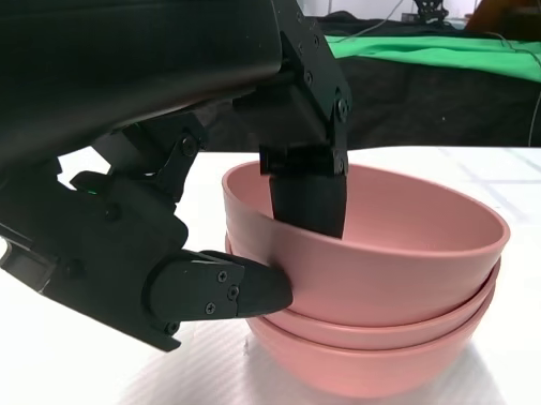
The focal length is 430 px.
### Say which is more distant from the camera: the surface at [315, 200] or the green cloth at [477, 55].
green cloth at [477, 55]

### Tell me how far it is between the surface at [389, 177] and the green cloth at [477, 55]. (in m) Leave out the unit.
0.600

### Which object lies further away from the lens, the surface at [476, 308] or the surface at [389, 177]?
surface at [389, 177]

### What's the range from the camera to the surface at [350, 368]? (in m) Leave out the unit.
0.155

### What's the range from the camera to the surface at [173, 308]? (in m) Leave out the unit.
0.108

